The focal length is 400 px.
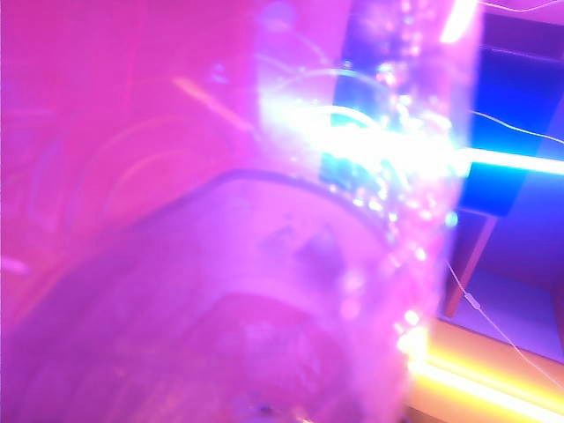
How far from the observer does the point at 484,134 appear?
1020mm

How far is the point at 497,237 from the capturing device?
1.465 metres

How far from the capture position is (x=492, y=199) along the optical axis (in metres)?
1.053

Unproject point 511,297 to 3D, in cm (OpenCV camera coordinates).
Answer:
(80.6, 31.3, 144.7)

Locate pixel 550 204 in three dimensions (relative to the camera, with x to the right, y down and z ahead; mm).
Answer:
(882, -21, 1349)

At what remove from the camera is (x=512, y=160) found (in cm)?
100.1

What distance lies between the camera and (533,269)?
149.2 centimetres

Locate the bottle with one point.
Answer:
(352, 221)

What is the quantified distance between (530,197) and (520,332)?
17.87 inches

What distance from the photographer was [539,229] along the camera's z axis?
1405 millimetres

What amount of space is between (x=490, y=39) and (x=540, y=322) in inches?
38.36

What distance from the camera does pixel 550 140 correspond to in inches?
40.61

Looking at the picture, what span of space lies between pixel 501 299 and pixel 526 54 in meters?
0.870

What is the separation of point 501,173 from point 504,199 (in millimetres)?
75

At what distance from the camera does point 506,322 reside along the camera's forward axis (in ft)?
4.500
